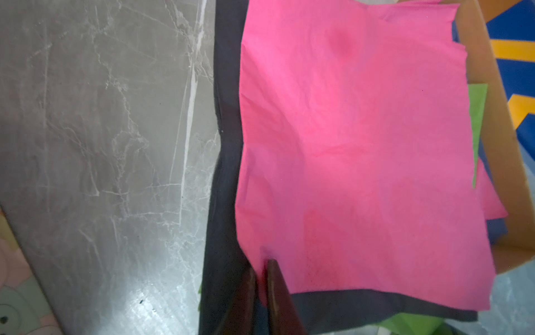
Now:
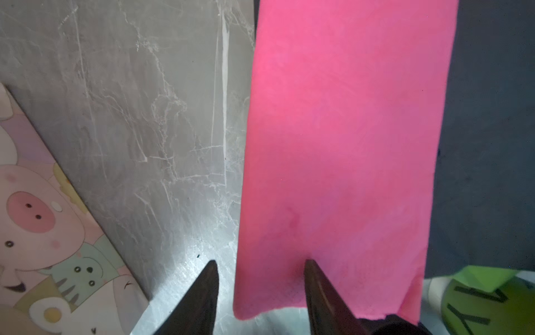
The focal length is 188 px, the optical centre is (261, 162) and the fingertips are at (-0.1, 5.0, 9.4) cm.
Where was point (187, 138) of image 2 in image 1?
[145, 174]
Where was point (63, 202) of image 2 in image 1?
out of view
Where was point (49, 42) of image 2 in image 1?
[14, 72]
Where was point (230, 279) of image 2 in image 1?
[174, 328]
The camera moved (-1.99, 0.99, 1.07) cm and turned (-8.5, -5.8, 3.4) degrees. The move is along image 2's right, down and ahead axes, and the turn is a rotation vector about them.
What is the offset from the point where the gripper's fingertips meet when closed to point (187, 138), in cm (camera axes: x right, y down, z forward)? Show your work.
Match in image 1: (145, 174)
Lens distortion: small
With the camera's turn undone = (145, 174) rotated by (8.5, 5.8, -3.4) degrees = (170, 152)
Disparity in x = 170 - 187 = -17 px
Pixels from centre = 170 - 261 = -91 px
Depth = (focal length * move right - pixels from centre * move ahead) / disparity = (188 * (-1.99) - (-91) * 1.07) / (-17) = (-374.12 - (-97.37)) / (-17) = -276.75 / (-17) = 16.3 cm
Right of the camera ≈ -6.4 cm
Down from the camera ≈ -1.9 cm
Offset = (right, down, depth) - fingertips = (-6.4, -1.9, 16.3) - (-0.1, 5.0, 9.4) = (-6.3, -6.9, 6.9) cm
Would closing now pinch that exact spot? no
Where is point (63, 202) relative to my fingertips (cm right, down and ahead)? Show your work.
Match in image 1: out of view, so can't triangulate
Estimated depth ≈ 14.3 cm
Right of the camera = (x - centre x) * depth / focal length = (63 - 261) * 14.3 / 188 = -15.1 cm
Down from the camera = (y - centre y) * depth / focal length = (202 - 162) * 14.3 / 188 = 3.0 cm
Offset = (right, down, depth) - fingertips = (-15.1, 3.0, 14.3) - (-0.1, 5.0, 9.4) = (-15.0, -2.0, 4.9) cm
Would closing now pinch that exact spot? no
